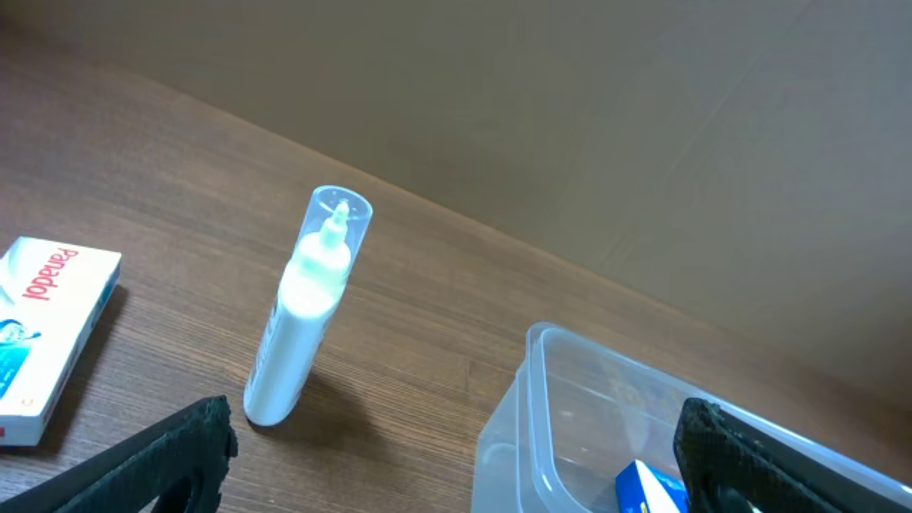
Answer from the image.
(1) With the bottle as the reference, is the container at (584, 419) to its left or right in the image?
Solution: right
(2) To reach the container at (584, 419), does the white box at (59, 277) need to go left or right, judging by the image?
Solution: right
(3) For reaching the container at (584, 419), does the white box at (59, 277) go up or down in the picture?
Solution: down
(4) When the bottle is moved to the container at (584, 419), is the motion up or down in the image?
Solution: down
